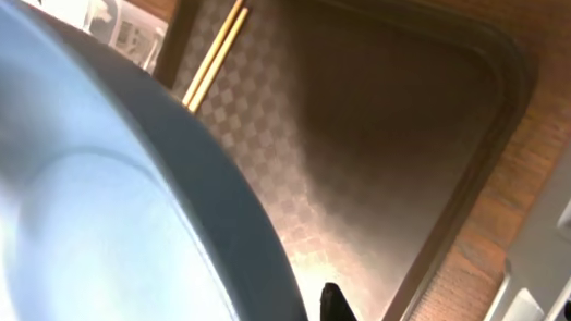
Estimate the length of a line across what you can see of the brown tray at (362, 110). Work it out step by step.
True size ≈ 24.5 cm
Opposite edges: (202, 103), (470, 209)
Size in pixels = √((470 - 202)² + (209 - 103)²) = 288 px
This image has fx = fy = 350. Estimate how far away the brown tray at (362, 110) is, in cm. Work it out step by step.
Distance = focal length · true size / size in pixels = 350 · 24.5 / 288 = 29.8 cm
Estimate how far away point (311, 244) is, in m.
0.294
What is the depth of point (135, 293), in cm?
11.9
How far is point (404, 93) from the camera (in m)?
0.258
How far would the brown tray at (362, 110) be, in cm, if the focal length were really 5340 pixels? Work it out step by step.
Distance = focal length · true size / size in pixels = 5340 · 24.5 / 288 = 454.3 cm
